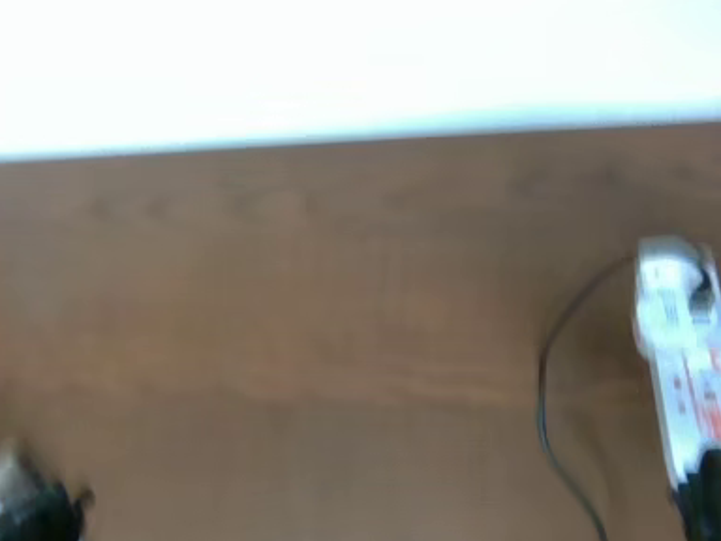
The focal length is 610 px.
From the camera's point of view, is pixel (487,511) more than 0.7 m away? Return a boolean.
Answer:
false
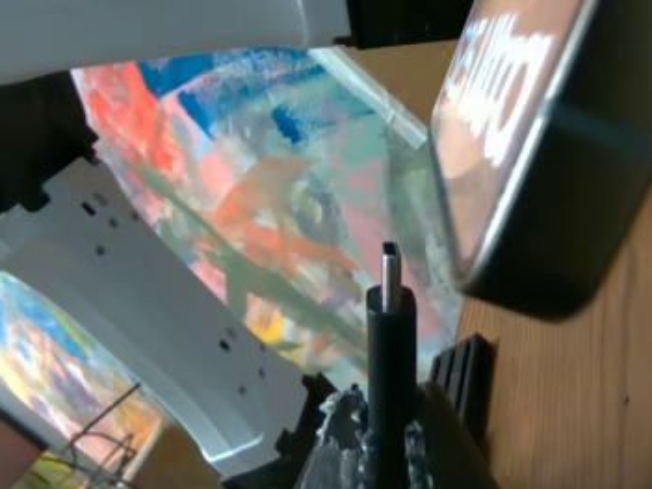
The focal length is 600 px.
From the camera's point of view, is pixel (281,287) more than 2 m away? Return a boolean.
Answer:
false
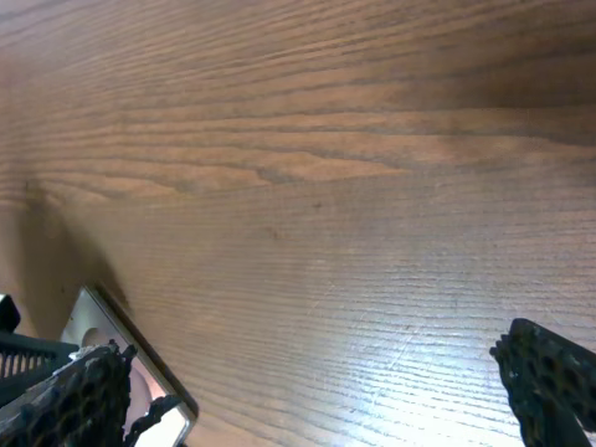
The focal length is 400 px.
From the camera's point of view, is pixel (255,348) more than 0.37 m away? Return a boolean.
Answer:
false
